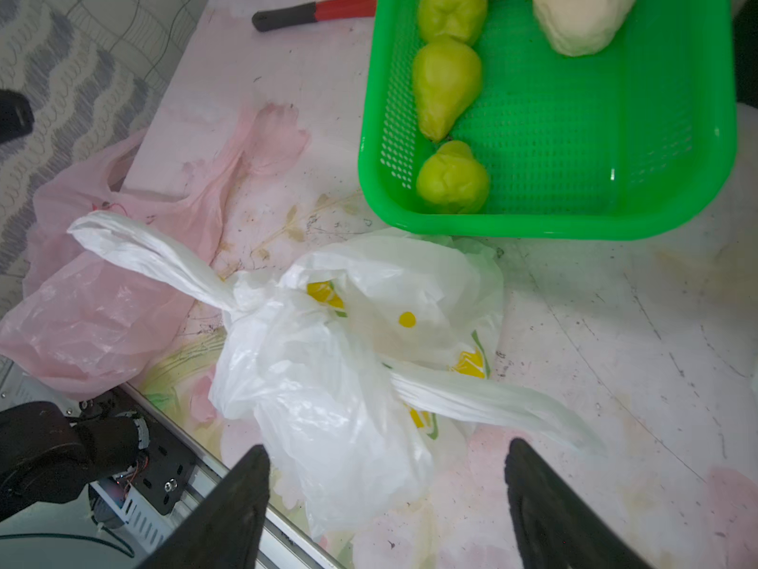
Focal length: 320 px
Query: Would taping a card over the left half of the image leave the pink bag seen at (95,319) mostly uncovered?
Result: no
Query: Which way, left or right, should you tell someone standing behind the camera and facing the same way to turn so the pink bag seen at (95,319) is straight ahead?
Result: left
